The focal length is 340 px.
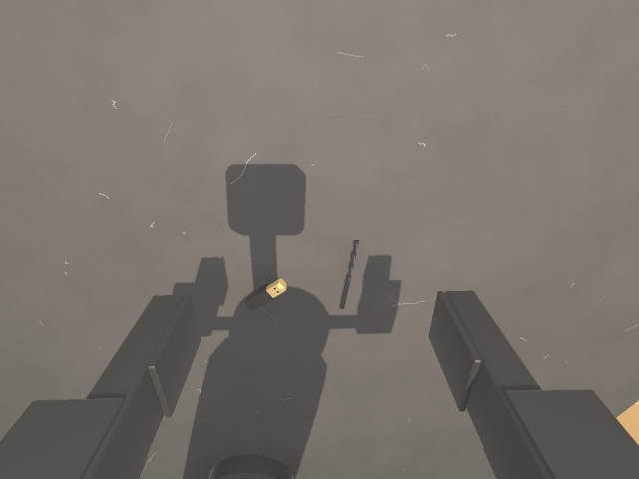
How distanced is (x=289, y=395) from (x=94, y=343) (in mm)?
165

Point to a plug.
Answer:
[265, 294]

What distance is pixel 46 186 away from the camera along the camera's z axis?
0.676 feet

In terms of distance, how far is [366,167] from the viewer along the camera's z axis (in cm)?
20.3

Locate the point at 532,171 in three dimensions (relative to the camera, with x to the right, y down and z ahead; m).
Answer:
(0.130, -0.042, 0.206)

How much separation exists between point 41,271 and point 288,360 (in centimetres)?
19.0

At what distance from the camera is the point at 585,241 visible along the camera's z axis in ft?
0.75

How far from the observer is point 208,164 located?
201mm

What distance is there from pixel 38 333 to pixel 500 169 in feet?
1.16

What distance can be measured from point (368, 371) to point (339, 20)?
0.25 metres

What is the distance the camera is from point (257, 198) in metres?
0.21

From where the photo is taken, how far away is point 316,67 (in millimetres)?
178

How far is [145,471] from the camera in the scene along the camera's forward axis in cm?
35.3

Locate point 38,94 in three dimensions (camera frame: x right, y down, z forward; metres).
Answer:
(-0.152, -0.078, 0.182)

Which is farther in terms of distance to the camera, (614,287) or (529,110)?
(614,287)

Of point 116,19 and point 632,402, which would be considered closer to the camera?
point 116,19

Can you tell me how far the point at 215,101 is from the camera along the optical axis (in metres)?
0.18

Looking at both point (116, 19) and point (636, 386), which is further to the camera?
point (636, 386)
